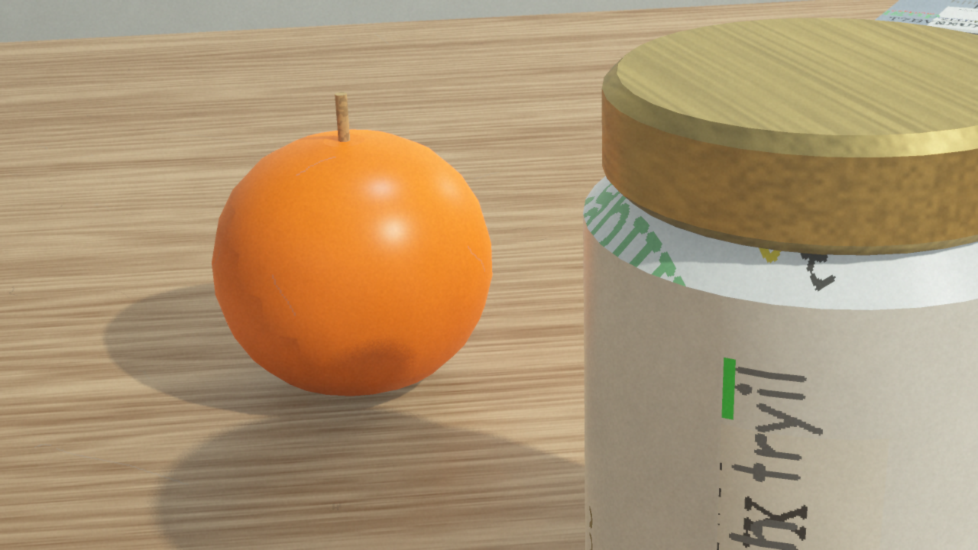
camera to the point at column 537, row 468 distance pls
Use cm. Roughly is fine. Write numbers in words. Twenty-nine centimetres
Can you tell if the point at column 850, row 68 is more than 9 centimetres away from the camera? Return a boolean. True
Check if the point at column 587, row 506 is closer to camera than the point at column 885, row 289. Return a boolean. False
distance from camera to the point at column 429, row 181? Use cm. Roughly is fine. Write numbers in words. Thirty centimetres
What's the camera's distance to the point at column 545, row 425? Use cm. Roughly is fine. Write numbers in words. Thirty-one centimetres
